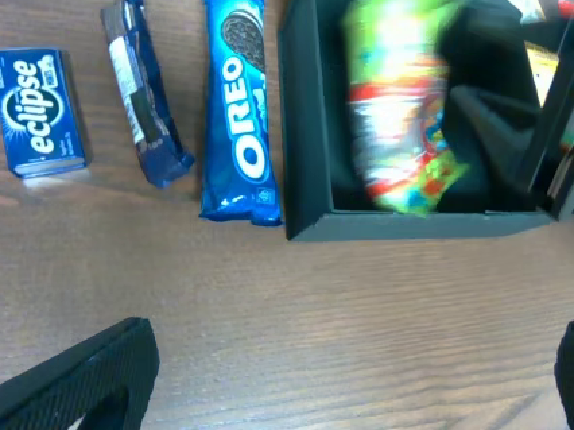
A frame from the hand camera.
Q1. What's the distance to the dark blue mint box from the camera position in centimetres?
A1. 26.4 cm.

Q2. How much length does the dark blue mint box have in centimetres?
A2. 7.9 cm.

